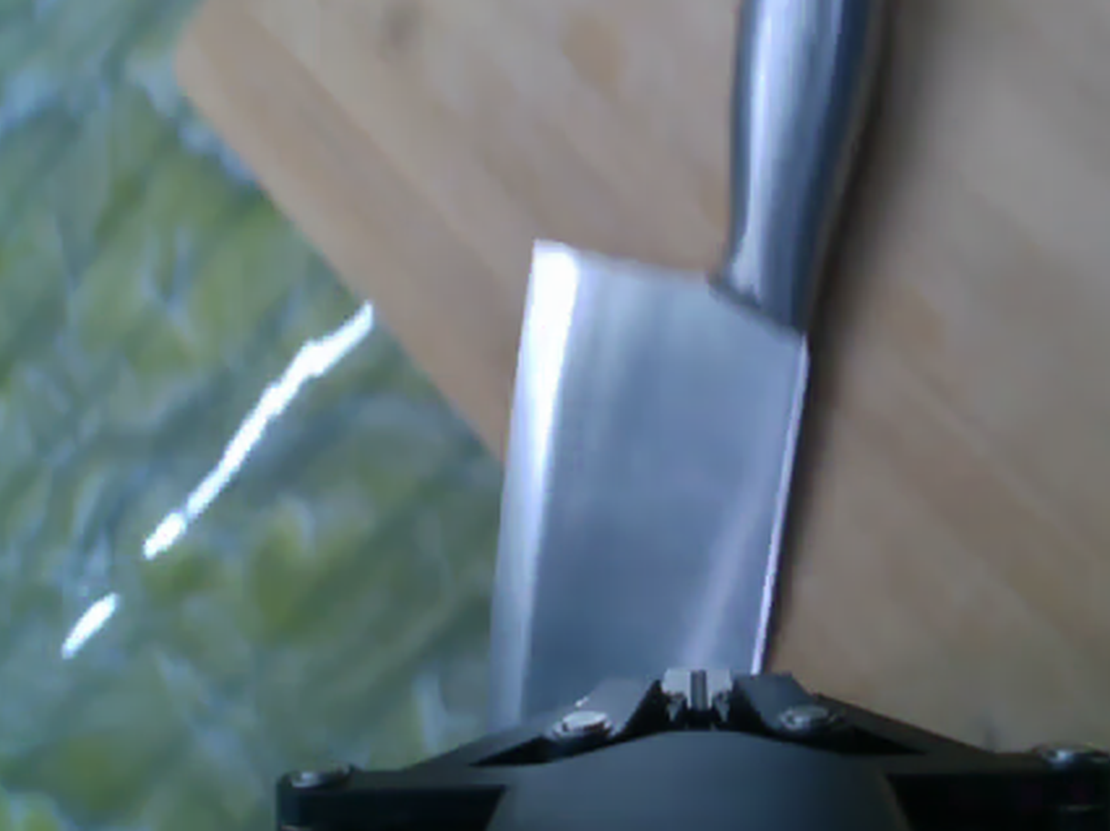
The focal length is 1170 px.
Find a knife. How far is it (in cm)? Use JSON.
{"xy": [660, 389], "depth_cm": 29.1}
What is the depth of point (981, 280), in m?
0.259
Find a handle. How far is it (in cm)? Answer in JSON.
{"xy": [809, 16], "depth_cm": 25.2}
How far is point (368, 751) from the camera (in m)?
0.363
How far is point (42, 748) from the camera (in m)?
0.431
